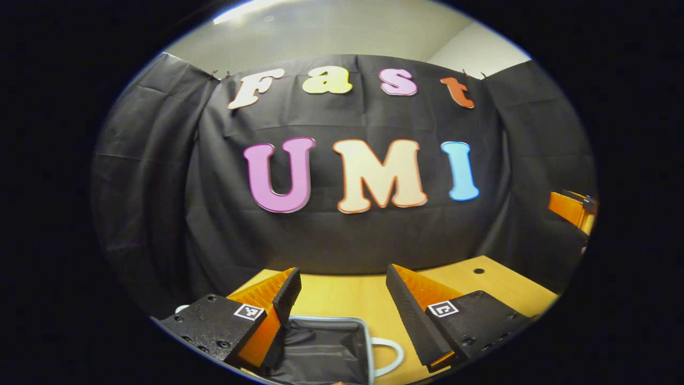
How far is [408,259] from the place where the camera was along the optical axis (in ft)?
2.022

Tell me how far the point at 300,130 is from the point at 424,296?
67.7cm

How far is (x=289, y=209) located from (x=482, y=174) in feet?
2.786

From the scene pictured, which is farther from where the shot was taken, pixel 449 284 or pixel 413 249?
pixel 413 249

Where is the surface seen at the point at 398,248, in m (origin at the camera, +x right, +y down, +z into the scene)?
(0.223, 0.250, 0.615)

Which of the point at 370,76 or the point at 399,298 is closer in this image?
the point at 399,298

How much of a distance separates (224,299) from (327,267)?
2.116 ft

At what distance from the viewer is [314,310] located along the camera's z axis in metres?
0.412

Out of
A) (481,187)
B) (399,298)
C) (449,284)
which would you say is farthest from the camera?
(481,187)

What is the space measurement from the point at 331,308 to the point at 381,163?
597 millimetres

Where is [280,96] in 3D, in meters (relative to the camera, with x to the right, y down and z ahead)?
(-0.280, -0.498, 0.630)

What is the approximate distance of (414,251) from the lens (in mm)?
613

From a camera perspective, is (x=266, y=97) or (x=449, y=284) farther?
(x=266, y=97)

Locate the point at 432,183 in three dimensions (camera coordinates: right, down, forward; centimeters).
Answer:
(35.5, -4.0, 60.9)

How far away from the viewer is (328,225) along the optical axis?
2.044ft

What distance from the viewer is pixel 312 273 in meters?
0.647

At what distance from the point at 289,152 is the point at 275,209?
9.92 inches

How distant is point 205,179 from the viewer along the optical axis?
0.628m

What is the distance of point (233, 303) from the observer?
0.190ft

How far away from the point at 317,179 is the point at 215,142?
0.556 meters

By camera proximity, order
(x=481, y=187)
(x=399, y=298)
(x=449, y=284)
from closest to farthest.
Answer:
(x=399, y=298), (x=449, y=284), (x=481, y=187)

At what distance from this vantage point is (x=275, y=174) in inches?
24.45

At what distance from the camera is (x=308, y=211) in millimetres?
623
